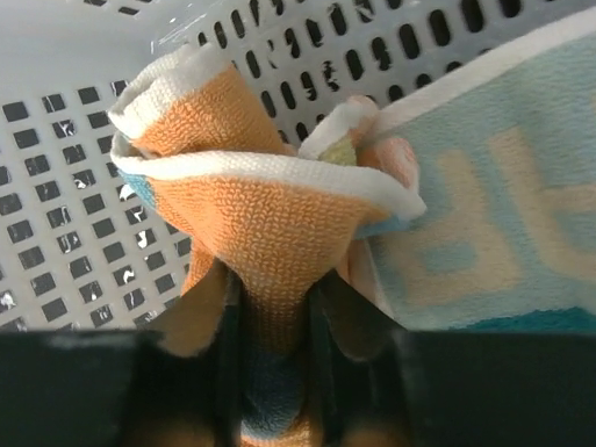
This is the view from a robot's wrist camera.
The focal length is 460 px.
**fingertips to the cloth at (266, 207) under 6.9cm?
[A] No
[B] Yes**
B

